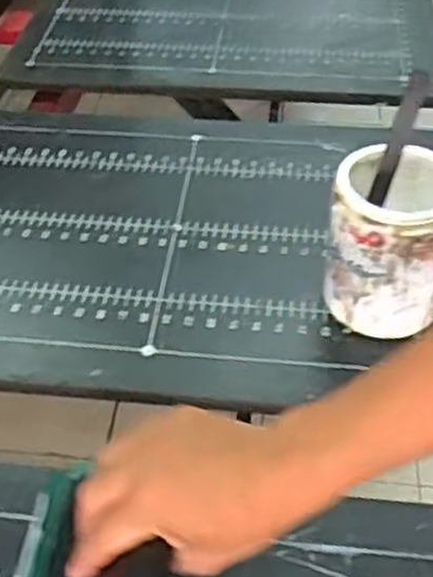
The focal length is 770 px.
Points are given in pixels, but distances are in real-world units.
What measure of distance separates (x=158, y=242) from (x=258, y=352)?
169 millimetres

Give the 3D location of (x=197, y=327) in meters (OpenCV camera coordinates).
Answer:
(-0.017, 0.033, 0.698)

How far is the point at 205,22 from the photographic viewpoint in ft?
3.751

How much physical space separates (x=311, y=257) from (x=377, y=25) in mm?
511

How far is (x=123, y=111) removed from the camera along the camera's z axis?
3.154 feet

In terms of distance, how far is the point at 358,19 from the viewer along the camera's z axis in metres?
1.109

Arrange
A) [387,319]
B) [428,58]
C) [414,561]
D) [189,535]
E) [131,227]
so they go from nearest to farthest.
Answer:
[189,535] → [414,561] → [387,319] → [131,227] → [428,58]

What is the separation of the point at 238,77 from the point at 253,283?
379mm

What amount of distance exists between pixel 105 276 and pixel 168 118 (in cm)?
27.0

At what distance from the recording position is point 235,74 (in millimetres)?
1024

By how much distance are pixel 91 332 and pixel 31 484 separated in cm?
15.8

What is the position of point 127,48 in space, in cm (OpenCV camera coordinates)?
(-12.8, -34.6, 107.9)

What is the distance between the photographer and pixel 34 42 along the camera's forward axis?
1.082 metres

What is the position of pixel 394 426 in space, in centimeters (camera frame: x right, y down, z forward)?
(9.6, 7.4, 43.0)

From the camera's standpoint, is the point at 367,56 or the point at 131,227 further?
the point at 367,56

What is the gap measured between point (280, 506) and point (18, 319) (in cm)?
35.3

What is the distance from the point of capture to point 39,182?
34.35 inches

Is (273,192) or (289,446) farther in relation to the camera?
(273,192)

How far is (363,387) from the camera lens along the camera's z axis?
44.6cm

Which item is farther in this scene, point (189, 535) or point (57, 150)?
point (57, 150)

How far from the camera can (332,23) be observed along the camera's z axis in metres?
1.093

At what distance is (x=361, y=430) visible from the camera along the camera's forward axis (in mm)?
434

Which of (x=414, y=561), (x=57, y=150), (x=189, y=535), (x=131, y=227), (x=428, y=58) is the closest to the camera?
(x=189, y=535)
